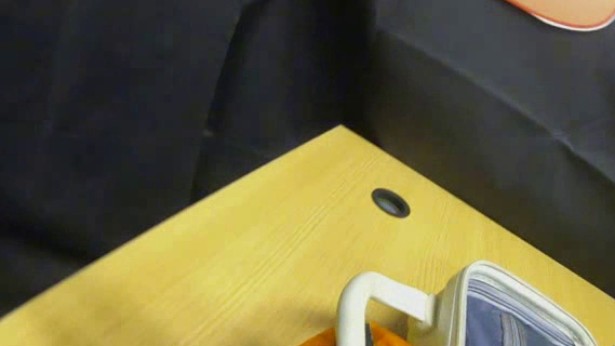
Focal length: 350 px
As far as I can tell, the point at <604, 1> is 11 inches from the camera.
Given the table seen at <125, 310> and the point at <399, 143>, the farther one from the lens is the point at <399, 143>.
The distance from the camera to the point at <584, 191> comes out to 15 inches.
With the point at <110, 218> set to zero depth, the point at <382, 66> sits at -4 inches.
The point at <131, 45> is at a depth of 16 inches.
